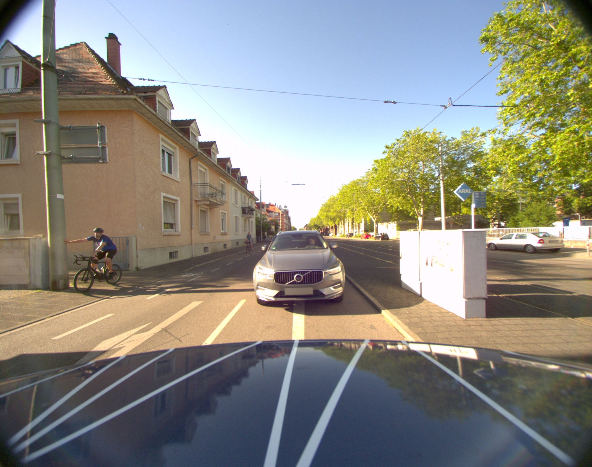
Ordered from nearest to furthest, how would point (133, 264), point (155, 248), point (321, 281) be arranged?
point (321, 281), point (133, 264), point (155, 248)

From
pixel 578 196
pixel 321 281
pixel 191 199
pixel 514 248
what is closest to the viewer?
pixel 321 281

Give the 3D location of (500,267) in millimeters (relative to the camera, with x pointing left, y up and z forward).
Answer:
(-7945, -1253, 8122)

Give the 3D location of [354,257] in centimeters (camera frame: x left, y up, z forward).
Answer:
(-347, -133, 1252)

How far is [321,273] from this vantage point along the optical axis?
3942mm

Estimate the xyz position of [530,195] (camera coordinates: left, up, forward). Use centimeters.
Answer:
(-4239, 731, 3774)

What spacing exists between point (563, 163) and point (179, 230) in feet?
78.8

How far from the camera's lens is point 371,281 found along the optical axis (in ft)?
21.5

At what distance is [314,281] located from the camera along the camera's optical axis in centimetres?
382

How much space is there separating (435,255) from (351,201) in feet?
137

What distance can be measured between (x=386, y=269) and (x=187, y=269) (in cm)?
923

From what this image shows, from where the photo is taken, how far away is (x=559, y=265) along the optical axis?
8617 mm

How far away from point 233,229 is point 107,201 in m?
13.7

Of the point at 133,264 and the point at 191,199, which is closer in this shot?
the point at 133,264

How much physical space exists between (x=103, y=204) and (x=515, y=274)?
53.7ft

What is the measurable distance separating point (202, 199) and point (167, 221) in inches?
125

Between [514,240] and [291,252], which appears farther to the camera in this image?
[514,240]

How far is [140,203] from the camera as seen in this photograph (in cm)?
957

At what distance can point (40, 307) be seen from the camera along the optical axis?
5062 millimetres

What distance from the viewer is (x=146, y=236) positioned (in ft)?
32.5

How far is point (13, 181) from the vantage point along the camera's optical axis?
9.20 metres

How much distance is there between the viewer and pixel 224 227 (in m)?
20.9

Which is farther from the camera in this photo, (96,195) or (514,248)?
(514,248)
